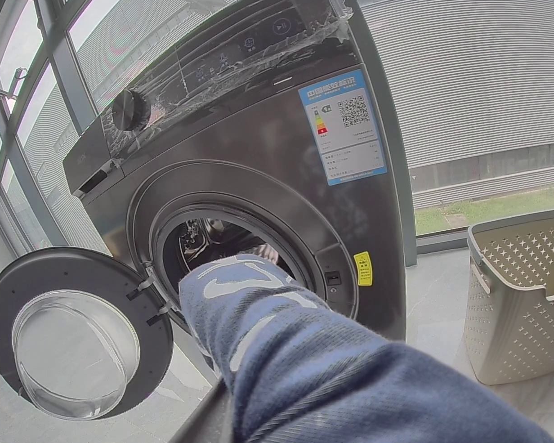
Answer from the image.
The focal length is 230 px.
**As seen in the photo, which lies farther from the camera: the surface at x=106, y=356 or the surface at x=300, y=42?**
the surface at x=106, y=356

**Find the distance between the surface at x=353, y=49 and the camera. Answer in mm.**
201 millimetres

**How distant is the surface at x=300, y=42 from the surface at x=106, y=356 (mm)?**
591 millimetres

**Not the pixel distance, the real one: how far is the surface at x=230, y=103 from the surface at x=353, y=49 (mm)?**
142 millimetres

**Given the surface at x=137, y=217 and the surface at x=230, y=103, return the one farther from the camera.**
the surface at x=137, y=217

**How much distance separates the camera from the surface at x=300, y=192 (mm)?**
281 millimetres

